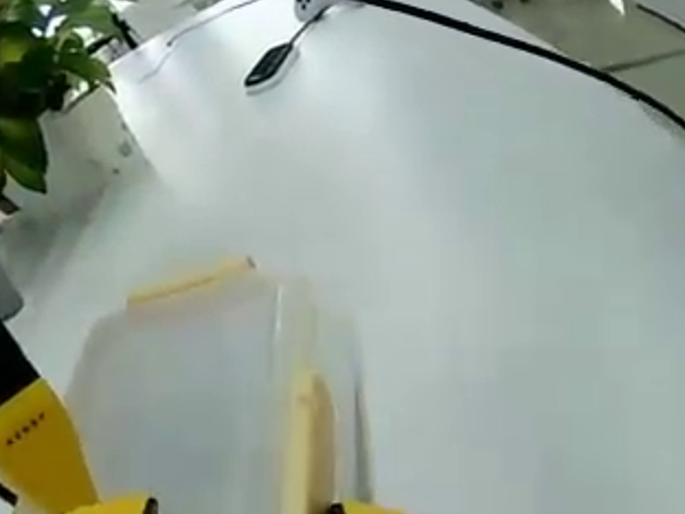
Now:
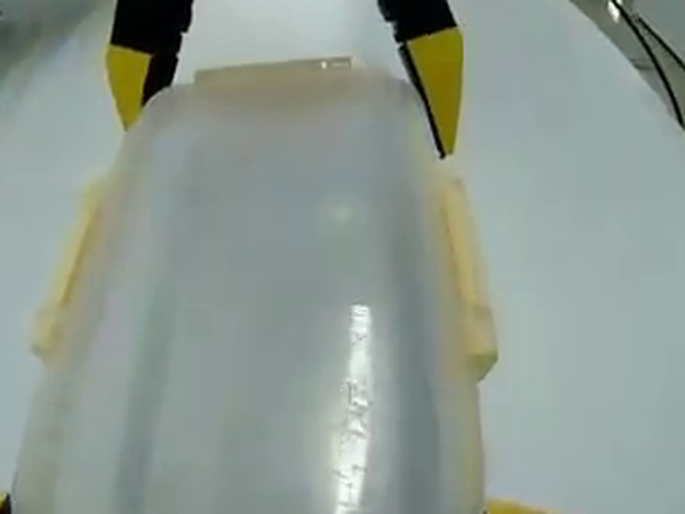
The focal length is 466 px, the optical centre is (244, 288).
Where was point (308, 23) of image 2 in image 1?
[288, 183]
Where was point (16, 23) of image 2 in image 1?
[36, 217]
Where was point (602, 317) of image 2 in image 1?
[609, 483]
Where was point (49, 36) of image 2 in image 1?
[67, 231]
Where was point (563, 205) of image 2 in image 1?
[562, 349]
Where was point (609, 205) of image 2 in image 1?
[620, 326]
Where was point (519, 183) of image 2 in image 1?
[509, 338]
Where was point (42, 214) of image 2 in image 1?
hidden
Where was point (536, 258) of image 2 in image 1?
[528, 432]
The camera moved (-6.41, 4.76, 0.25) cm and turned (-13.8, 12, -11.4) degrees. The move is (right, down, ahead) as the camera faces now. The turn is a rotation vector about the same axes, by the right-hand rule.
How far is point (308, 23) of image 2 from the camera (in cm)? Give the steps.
Match in image 1: (288, 183)
Lens distortion: too large to triangulate
Depth by eye ≈ 32.4 cm
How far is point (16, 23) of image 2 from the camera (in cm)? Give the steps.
Match in image 1: (36, 217)
Lens distortion: too large to triangulate
Depth by eye ≈ 46.9 cm
